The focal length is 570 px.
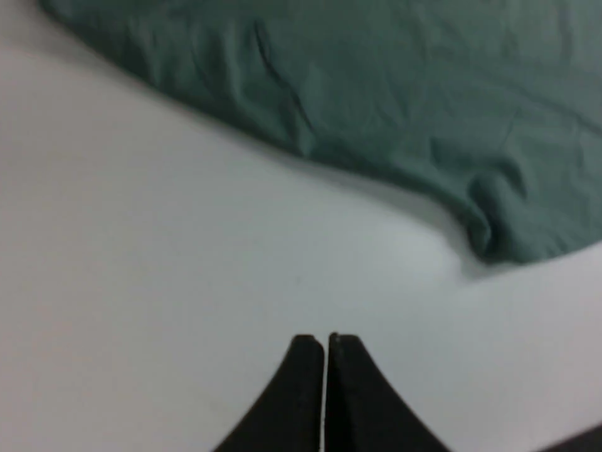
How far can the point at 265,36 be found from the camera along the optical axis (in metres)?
0.353

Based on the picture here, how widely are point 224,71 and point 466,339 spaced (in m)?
0.231

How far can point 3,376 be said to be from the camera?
24.5 centimetres

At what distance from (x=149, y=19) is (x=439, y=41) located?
0.241 m

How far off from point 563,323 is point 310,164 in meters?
0.239

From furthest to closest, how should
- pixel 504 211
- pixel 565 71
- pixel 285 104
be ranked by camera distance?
1. pixel 565 71
2. pixel 504 211
3. pixel 285 104

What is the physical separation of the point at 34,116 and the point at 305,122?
0.496 feet

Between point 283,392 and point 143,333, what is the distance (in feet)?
0.666

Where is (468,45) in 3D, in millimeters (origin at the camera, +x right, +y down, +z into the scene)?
(135, -146, 458)

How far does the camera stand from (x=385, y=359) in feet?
1.124

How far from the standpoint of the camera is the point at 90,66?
0.296 m

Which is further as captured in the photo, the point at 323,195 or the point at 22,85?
the point at 323,195

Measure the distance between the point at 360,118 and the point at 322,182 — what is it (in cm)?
5.8

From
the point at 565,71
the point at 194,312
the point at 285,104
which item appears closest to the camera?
the point at 194,312

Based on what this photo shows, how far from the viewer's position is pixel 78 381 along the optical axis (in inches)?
10.16

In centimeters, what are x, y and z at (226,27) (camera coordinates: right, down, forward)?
(-4.1, -11.0, 31.9)

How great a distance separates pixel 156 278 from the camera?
0.285 meters

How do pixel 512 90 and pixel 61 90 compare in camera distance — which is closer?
pixel 61 90

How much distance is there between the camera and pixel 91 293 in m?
0.269

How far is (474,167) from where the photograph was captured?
16.66 inches

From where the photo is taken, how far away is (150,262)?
28.6cm

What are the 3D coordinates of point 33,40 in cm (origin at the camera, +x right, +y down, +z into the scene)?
(-13.2, -9.2, 28.7)

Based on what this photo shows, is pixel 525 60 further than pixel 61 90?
Yes
